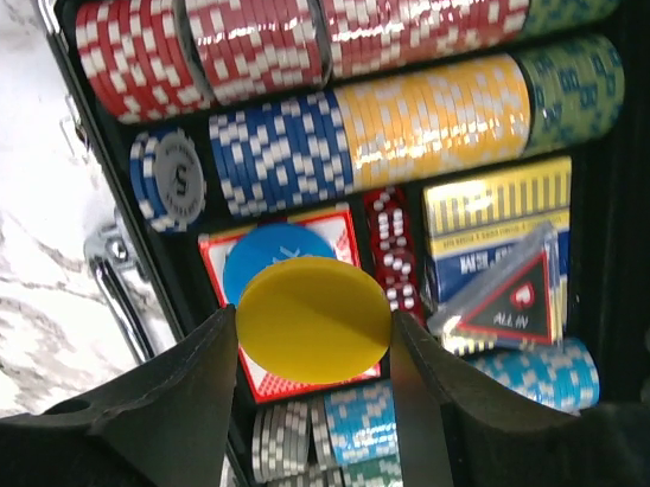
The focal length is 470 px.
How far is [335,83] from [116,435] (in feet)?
0.478

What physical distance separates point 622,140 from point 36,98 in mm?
239

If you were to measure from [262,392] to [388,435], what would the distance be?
66 millimetres

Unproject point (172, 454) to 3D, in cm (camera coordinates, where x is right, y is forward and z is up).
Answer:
(-2.6, 7.9, -3.6)

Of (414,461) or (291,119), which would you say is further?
(291,119)

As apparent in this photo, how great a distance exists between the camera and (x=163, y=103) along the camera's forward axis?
6.30 inches

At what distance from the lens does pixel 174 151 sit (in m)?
0.180

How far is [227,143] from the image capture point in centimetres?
16.5

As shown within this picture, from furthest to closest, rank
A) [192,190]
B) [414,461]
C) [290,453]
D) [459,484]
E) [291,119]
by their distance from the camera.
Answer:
[290,453] → [192,190] → [291,119] → [414,461] → [459,484]

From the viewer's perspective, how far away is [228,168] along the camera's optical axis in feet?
0.541

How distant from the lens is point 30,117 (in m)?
0.196

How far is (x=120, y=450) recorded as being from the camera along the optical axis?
2.37 inches

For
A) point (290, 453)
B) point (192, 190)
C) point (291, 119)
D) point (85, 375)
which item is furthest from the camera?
point (85, 375)

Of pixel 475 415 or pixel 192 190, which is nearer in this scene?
pixel 475 415

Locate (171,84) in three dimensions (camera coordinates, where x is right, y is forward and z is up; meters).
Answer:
(-0.050, 0.154, 0.052)

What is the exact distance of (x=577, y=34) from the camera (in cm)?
17.1

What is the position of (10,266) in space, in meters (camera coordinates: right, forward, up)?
(-0.149, 0.221, -0.011)

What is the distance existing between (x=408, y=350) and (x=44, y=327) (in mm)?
208

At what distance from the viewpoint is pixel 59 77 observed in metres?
0.192

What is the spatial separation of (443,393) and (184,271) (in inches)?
5.44

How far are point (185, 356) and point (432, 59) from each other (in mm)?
139

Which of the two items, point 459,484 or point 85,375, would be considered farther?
point 85,375

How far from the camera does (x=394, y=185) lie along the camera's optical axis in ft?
0.649
